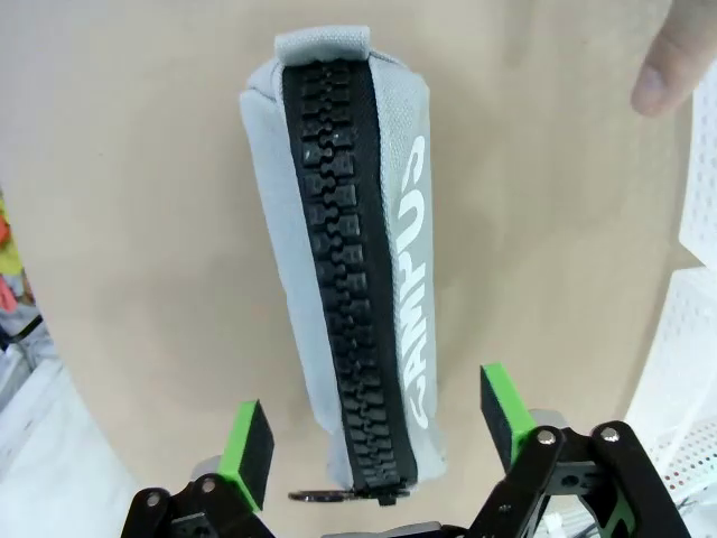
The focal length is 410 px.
Report the depth value at the spot at (282, 18). Tell me briefly. The spot at (282, 18) sits about 15.1cm away.
Less than 80cm from the camera: is that where the spot at (34, 332) is? Yes or no? No.
How far off is the spot at (452, 133) from whoever took this picture? Tell me briefly. I'd estimate 18.3cm.
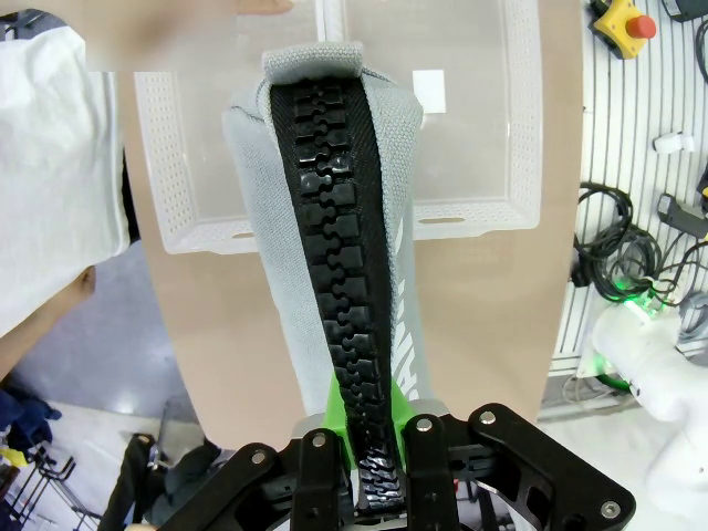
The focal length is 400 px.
Report the depth value at the spot at (559, 238). Tell me briefly. The spot at (559, 238) sits about 49.2cm away.
Less than 85cm from the camera: is that where the spot at (207, 294) is? Yes or no? Yes.
How far off is the spot at (461, 212) from whoever took this picture? Tell me briefly. I'd estimate 44.3cm.
